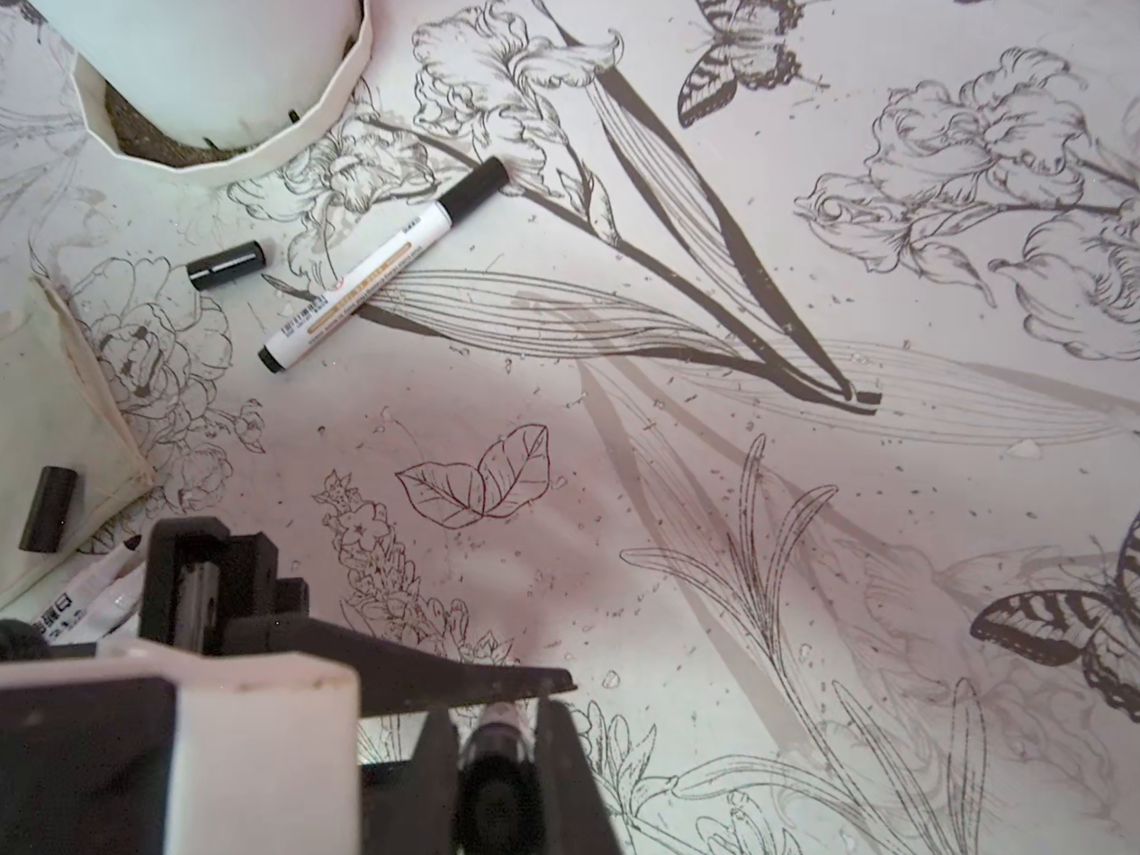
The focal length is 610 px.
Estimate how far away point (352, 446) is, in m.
0.264
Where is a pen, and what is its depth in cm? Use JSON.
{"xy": [322, 315], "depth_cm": 27.0}
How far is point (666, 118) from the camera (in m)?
0.287
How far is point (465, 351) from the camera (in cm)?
26.9
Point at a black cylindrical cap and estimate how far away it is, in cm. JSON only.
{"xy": [484, 180], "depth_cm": 28.1}
